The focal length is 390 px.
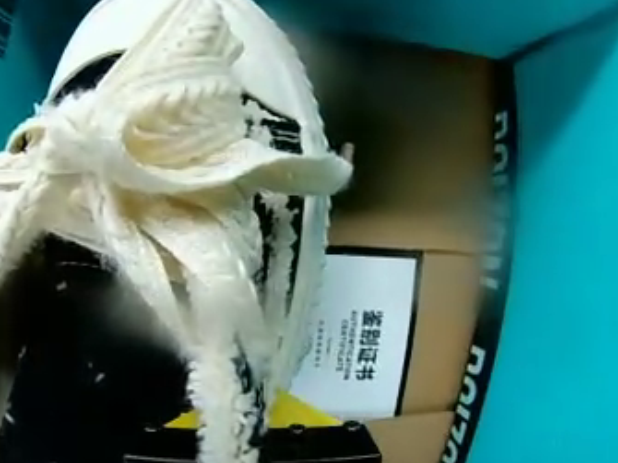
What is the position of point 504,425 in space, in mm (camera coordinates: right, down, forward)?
(124, 114, 195)

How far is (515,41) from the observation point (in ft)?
0.66

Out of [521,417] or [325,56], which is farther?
[325,56]

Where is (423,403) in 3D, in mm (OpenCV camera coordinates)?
(83, 118, 247)

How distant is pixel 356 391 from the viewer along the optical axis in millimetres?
243

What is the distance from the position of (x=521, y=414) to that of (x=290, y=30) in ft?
0.88

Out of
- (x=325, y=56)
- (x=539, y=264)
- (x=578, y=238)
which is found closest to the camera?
(x=578, y=238)

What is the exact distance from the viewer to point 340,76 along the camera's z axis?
0.763 feet

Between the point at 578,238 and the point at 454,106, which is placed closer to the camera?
the point at 578,238

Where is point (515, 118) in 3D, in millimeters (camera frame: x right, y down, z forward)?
(135, -73, 220)

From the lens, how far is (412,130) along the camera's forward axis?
23.9 cm

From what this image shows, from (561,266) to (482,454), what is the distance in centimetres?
12.9

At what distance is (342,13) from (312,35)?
0.03 metres

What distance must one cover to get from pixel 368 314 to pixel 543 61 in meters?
0.20

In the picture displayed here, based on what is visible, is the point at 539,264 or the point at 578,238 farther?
the point at 539,264

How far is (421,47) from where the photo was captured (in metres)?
0.23

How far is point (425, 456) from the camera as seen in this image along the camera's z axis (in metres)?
0.25

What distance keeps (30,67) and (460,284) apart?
0.28 m

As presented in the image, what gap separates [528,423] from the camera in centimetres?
17.7

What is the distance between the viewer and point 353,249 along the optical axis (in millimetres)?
240

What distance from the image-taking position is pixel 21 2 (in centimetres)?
11.1

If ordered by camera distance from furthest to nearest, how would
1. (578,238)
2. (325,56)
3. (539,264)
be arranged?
(325,56) → (539,264) → (578,238)

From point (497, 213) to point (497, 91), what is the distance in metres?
0.08
